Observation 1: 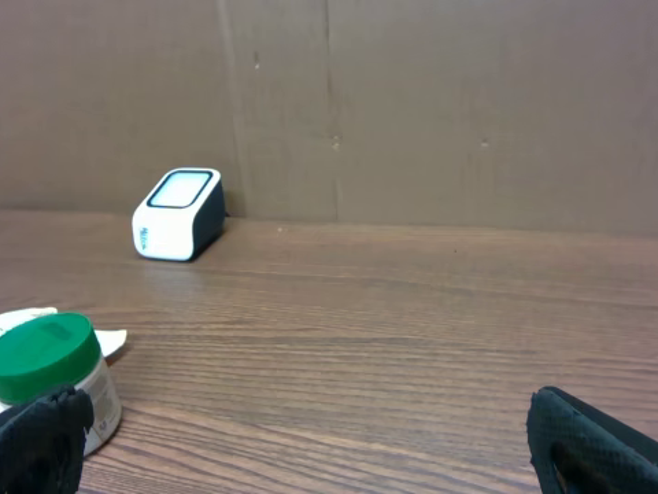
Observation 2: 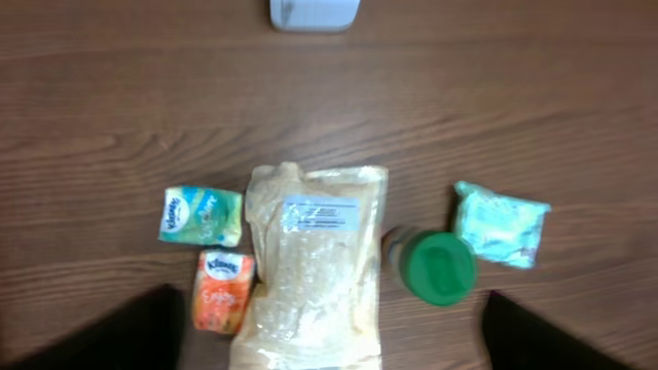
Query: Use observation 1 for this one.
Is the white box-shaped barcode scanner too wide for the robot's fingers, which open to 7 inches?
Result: no
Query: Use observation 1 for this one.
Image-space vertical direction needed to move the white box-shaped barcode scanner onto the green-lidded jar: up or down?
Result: down
